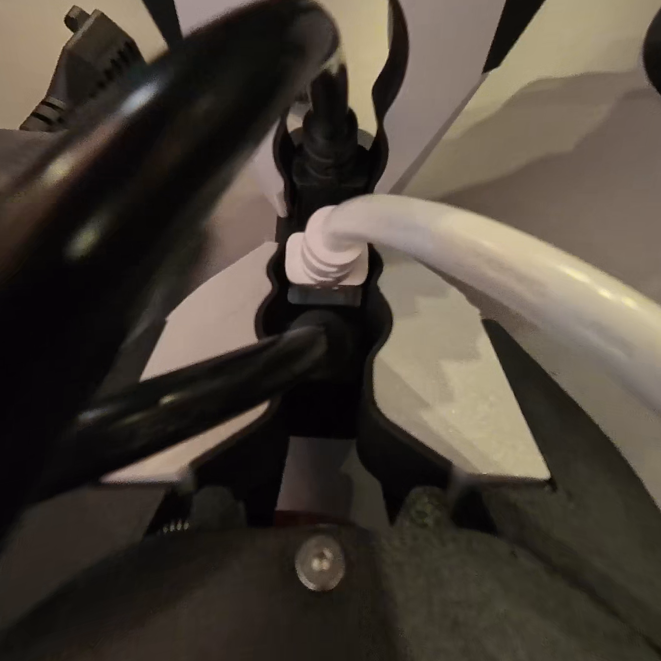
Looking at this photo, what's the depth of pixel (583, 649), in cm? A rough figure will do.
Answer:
5 centimeters
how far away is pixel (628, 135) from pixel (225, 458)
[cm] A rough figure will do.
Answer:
23 centimeters
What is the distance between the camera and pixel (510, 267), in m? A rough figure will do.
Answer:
0.05 meters
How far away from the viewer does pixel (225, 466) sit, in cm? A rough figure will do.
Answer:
7 centimeters
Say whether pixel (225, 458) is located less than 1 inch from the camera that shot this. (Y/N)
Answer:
N
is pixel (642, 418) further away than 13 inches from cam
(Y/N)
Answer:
N
